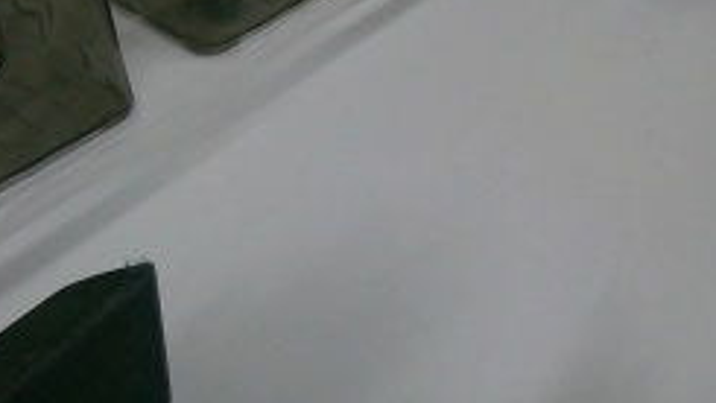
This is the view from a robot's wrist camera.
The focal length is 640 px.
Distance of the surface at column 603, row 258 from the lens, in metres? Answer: roughly 0.177m
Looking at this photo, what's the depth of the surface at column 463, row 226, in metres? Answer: roughly 0.184m
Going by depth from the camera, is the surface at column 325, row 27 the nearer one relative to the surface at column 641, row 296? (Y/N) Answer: N
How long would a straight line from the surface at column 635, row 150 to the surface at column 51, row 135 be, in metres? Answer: roughly 0.181m
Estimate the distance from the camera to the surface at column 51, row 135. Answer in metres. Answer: roughly 0.190m
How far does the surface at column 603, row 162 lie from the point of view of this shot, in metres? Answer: roughly 0.204m
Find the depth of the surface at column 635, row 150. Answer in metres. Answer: roughly 0.208m
